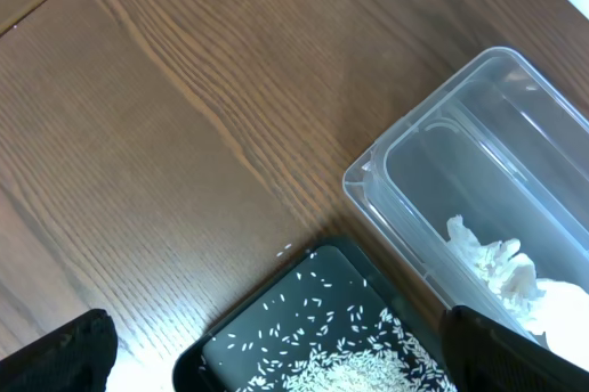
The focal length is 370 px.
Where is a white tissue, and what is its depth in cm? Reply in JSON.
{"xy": [548, 303], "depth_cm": 29.7}
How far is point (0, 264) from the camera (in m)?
0.349
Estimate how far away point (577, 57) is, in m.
0.367
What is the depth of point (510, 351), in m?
0.070
